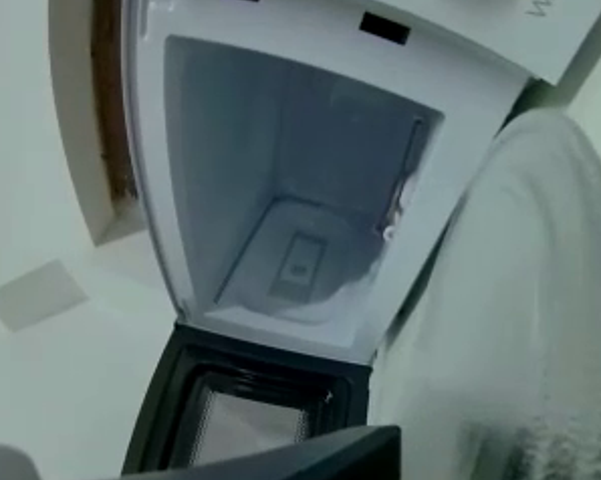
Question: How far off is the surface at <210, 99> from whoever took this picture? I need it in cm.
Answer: 26.3 cm.

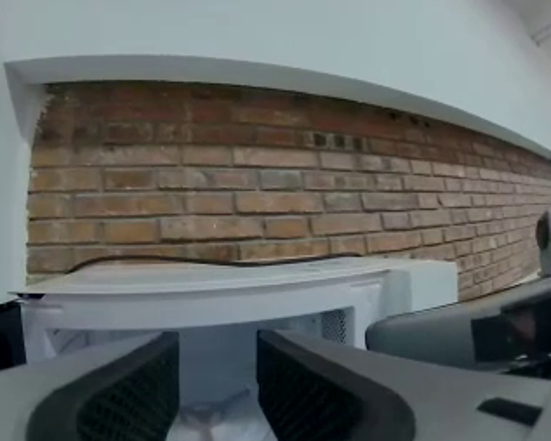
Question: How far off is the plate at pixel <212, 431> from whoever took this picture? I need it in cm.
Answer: 29.1 cm.

